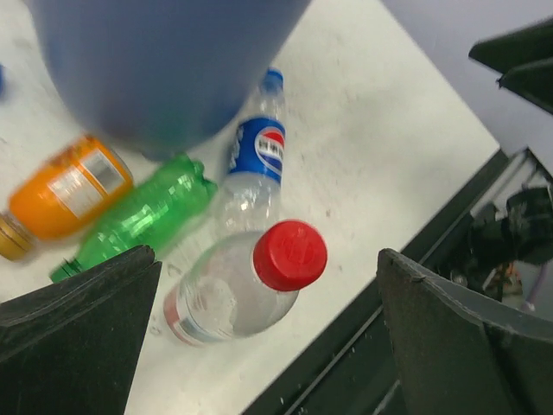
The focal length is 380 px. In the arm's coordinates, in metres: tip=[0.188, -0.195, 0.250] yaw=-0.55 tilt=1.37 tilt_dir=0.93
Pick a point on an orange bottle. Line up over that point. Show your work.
Orange bottle: pixel (82, 181)
Where the gripper would land: (219, 292)
Offset right in the image ~ -0.094 m
Offset up in the image ~ 0.106 m
Image right, in the arm's axes = (cos(yaw), sin(yaw)) = (cos(-0.55), sin(-0.55)) = (0.853, -0.523)
Image up, in the arm's axes = (-sin(yaw), cos(yaw)) = (0.523, 0.853)
Move = offset right * image right + offset up * image up = -0.094 * (0.853, -0.523) + 0.106 * (0.523, 0.853) = (-0.025, 0.140) m
New position = tip + move = (0.188, -0.195) + (-0.025, 0.140) = (0.163, -0.055) m
Length of the move = sqrt((-0.025)**2 + 0.140**2) = 0.142 m
Lined up before the move (within 0.02 m)? 0.142 >= 0.02, so no
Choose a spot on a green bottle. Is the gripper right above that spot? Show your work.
Green bottle: pixel (146, 218)
Where the gripper would land: (219, 292)
Offset right in the image ~ -0.040 m
Offset up in the image ~ 0.089 m
Image right, in the arm's axes = (cos(yaw), sin(yaw)) = (cos(-0.55), sin(-0.55)) = (0.853, -0.523)
Image up, in the arm's axes = (-sin(yaw), cos(yaw)) = (0.523, 0.853)
Move = offset right * image right + offset up * image up = -0.040 * (0.853, -0.523) + 0.089 * (0.523, 0.853) = (0.012, 0.097) m
New position = tip + move = (0.188, -0.195) + (0.012, 0.097) = (0.200, -0.098) m
Length of the move = sqrt(0.012**2 + 0.097**2) = 0.098 m
Lined up (within 0.02 m)? 0.098 >= 0.02, so no
